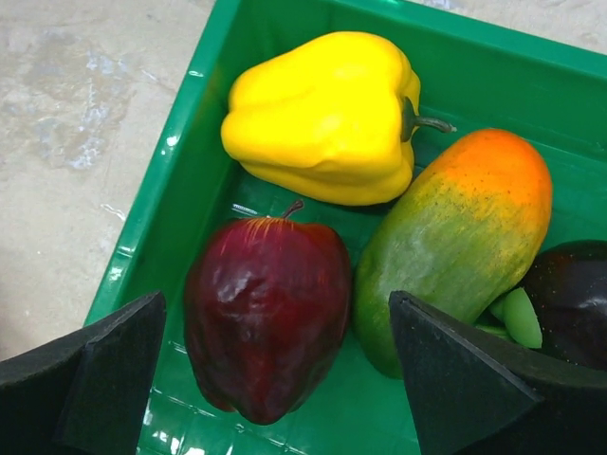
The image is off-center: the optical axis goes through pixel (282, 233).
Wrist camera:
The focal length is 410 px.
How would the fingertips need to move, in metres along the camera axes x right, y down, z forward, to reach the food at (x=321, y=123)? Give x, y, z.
(0.017, -0.070, 0.017)
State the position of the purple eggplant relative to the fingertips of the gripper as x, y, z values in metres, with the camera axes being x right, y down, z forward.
(0.124, -0.004, 0.008)
